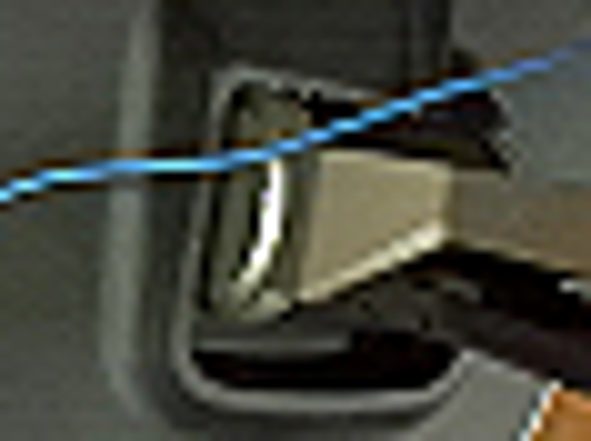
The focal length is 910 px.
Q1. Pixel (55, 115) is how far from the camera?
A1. 46.0 cm

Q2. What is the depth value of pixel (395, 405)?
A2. 56.6 cm

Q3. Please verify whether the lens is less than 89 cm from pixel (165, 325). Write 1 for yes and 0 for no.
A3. 1

